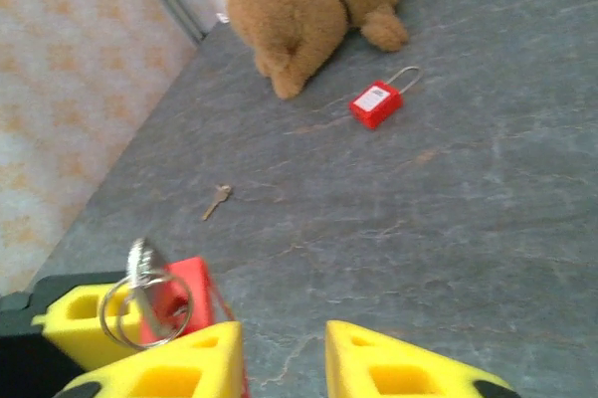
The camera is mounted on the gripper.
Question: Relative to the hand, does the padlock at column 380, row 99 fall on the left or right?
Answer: Right.

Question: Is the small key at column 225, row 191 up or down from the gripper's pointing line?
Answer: Down.

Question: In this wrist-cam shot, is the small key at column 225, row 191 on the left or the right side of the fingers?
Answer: Left.

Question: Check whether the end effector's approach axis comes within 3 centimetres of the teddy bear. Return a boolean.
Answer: False

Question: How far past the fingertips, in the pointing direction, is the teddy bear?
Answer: 44.4 centimetres.

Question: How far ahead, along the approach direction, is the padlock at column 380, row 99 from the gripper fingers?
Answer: 34.7 centimetres.

